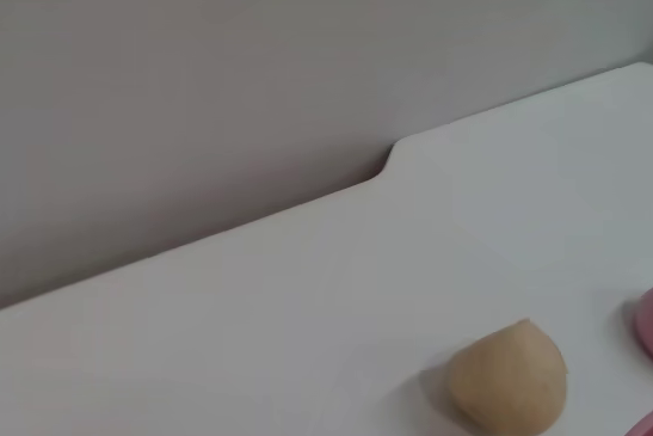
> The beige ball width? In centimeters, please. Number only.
5
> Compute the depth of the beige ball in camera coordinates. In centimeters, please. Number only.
33
